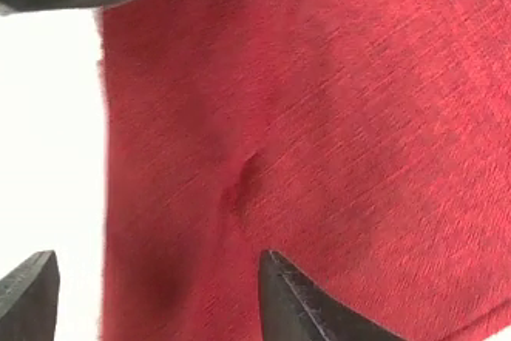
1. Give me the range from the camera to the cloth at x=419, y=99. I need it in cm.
18
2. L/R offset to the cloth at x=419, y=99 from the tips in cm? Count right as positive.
8
